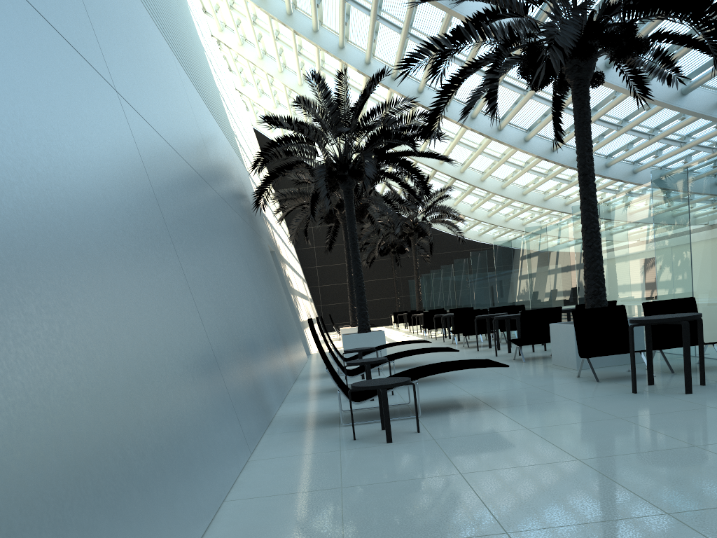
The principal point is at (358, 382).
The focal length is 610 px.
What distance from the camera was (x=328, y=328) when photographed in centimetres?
3927

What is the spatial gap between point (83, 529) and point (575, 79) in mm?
9104

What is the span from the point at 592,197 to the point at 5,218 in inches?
328

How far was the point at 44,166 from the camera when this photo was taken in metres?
3.03

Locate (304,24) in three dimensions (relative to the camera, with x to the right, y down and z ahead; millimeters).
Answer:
(-1708, -11404, 19466)

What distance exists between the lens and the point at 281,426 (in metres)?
6.75

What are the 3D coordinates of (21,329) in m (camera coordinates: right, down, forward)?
(-1.26, -0.20, 2.28)

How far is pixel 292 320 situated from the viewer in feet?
51.9

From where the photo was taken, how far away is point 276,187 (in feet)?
125

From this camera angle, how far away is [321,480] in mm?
4384

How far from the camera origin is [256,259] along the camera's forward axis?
12.0m

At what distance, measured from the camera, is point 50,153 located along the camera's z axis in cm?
316

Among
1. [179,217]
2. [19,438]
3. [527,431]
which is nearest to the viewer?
[19,438]

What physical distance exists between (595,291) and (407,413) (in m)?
4.12

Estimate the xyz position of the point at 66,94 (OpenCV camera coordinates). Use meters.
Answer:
(-1.80, -1.77, 3.76)

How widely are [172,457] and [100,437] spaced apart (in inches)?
32.7

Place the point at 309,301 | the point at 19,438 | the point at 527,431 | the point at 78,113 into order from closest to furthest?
the point at 19,438 → the point at 78,113 → the point at 527,431 → the point at 309,301

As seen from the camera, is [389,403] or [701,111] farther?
[701,111]

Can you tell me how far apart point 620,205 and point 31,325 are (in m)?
10.3

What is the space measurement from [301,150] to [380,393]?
30.5ft

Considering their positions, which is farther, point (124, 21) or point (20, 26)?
point (124, 21)

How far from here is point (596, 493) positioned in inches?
137

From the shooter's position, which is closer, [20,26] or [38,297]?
[38,297]
